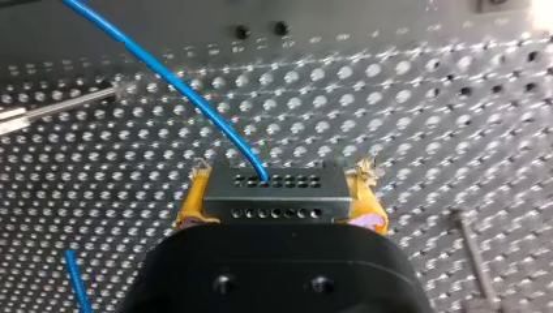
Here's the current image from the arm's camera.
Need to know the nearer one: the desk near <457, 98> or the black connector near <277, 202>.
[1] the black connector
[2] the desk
[1]
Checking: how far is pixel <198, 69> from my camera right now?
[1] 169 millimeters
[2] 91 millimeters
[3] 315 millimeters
[3]
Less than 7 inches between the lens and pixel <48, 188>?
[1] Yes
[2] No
[2]
